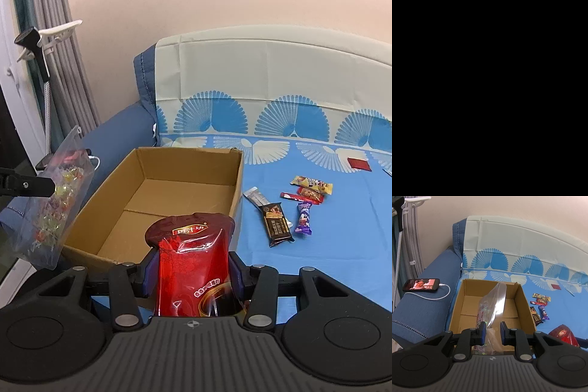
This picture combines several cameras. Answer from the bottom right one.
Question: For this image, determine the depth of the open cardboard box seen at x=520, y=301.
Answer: approximately 51cm

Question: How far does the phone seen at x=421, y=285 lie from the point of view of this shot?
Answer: approximately 39cm

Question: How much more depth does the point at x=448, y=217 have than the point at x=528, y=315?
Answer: approximately 33cm

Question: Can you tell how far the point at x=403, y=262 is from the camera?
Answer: approximately 66cm

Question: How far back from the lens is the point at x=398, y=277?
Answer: approximately 68cm

